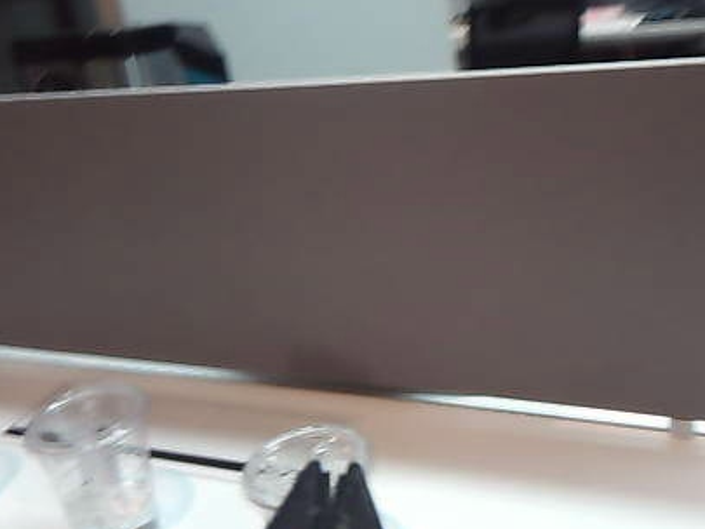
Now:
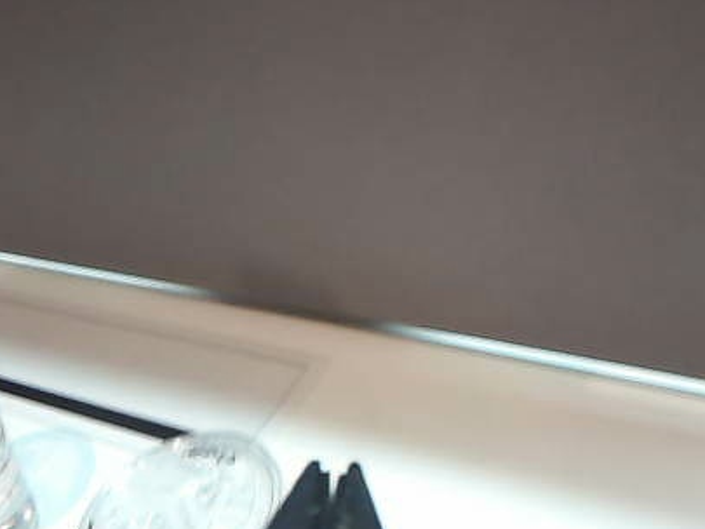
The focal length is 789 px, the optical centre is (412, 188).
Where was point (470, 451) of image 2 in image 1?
[476, 465]
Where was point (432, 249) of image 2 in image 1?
[444, 326]
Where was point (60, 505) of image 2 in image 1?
[173, 516]
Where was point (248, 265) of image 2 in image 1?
[298, 350]
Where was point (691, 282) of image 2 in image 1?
[620, 337]
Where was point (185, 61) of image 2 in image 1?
[274, 196]
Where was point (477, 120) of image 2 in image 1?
[479, 231]
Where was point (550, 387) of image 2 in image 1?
[528, 426]
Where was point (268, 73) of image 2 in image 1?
[336, 203]
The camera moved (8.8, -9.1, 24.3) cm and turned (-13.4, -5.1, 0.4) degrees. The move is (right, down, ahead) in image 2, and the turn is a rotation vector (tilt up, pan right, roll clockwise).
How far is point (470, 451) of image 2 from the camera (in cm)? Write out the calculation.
In image 1: (476, 465)
Lens distortion: small
With the camera's turn undone = (476, 465) rotated by (13.4, 5.1, -0.4) degrees = (544, 271)
Disparity in y = 271 − 451 = -180 px
Pixels from centre = 271 − 188 = 83 px
Depth = (focal length × move down − pixels from centre × move ahead) / disparity = (789 × (-9.1) − 83 × 24.3) / (-180) = (-7179.9 − 2016.9) / (-180) = -9196.8 / (-180) = 51.1 cm
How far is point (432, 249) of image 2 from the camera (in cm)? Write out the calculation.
In image 1: (444, 326)
Lens distortion: small
With the camera's turn undone = (444, 326) rotated by (13.4, 5.1, -0.4) degrees = (515, 140)
Disparity in y = 140 − 249 = -109 px
Pixels from centre = 140 − 188 = -48 px
Depth = (focal length × move down − pixels from centre × move ahead) / disparity = (789 × (-9.1) − (-48) × 24.3) / (-109) = (-7179.9 − (-1166.4)) / (-109) = -6013.5 / (-109) = 55.2 cm
